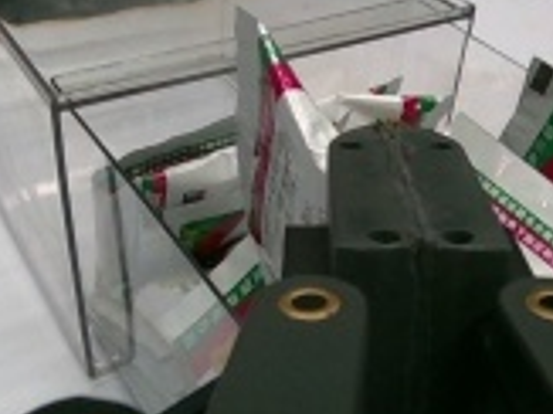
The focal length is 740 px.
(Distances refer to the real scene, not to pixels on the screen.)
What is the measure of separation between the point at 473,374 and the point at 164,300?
0.118m

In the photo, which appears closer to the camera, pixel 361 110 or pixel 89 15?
pixel 361 110

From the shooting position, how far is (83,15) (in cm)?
35.9

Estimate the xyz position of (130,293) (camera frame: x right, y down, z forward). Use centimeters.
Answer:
(-4.1, 2.4, 21.5)

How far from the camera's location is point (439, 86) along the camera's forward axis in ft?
0.885

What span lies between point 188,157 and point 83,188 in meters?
0.033

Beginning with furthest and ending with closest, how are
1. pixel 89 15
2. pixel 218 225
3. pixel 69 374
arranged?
pixel 89 15 > pixel 69 374 > pixel 218 225

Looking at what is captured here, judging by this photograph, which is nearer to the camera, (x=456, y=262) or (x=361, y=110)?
(x=456, y=262)

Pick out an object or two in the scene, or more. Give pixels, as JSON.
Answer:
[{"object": "box", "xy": [5, 110]}]

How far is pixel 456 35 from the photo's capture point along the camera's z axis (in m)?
0.259

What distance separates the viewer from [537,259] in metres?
0.173

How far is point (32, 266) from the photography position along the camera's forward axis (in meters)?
0.288

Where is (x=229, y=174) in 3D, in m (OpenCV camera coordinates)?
(-0.014, -0.010, 0.219)

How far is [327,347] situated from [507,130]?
171 mm

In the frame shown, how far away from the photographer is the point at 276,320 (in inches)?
2.72

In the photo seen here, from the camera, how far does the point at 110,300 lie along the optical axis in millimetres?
231

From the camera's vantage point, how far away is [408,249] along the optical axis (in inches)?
3.10

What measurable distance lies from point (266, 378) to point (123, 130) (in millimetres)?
153
